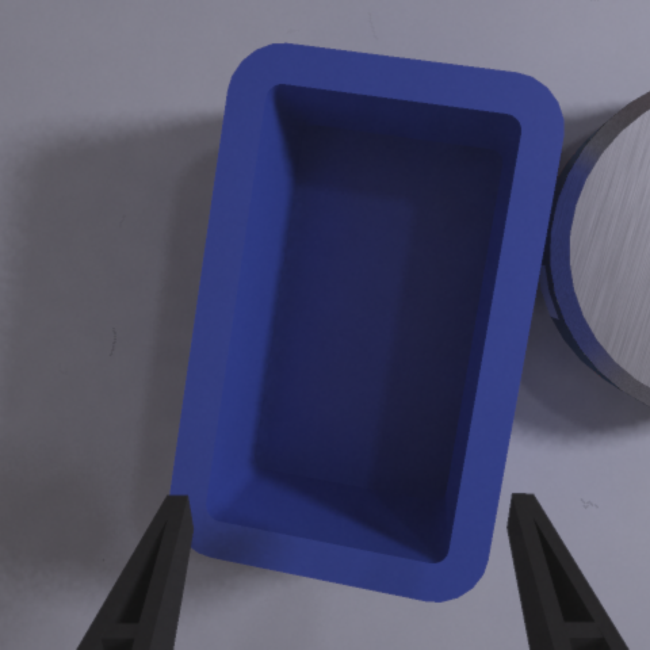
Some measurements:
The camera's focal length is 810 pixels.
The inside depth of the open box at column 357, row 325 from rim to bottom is 5.0 centimeters.
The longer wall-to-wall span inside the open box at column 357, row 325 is 9.9 centimeters.
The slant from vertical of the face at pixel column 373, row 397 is 90 deg.
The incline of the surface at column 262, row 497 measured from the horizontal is 90 deg.
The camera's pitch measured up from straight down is 9 deg.
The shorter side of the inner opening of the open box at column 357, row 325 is 5.6 centimeters.
